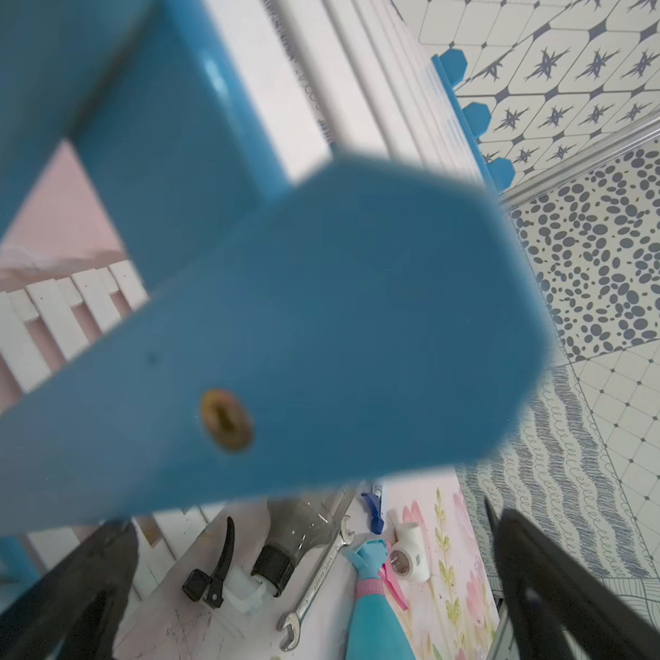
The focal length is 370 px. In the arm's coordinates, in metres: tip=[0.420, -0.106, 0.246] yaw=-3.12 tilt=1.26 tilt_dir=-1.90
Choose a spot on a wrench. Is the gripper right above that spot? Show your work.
Wrench: at (291, 622)
Spot straight below the gripper: (44, 575)
Error right in the picture ≈ 0.222 m
Error up in the picture ≈ -0.023 m
Picture right, in the arm's axes = (cos(yaw), sin(yaw)) = (cos(-3.12), sin(-3.12)) = (-1.000, -0.022)
Picture up, in the arm's axes = (-sin(yaw), cos(yaw)) = (0.022, -1.000)
Move = error right × picture right + error up × picture up = 0.222 × (-1.000, -0.022) + (-0.023) × (0.022, -1.000) = (-0.223, 0.018) m
New position = tip + move = (0.420, -0.106) + (-0.223, 0.018) = (0.197, -0.088) m
Length of the move = √((-0.223)² + 0.018²) = 0.224 m
Lined up (within 0.02 m)? 0.224 ≥ 0.02, so no
